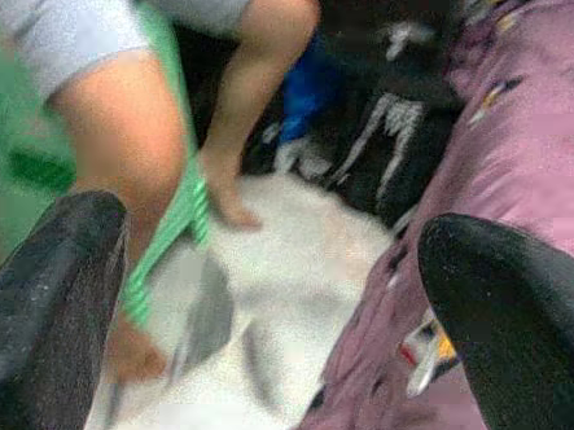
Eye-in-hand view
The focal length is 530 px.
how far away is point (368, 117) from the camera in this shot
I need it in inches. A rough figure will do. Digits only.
48
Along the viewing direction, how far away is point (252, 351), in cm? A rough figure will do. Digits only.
103
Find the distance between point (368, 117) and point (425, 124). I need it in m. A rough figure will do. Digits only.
0.13
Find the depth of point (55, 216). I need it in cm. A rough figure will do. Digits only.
8
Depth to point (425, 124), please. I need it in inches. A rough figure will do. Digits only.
46
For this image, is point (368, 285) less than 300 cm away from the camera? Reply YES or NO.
YES
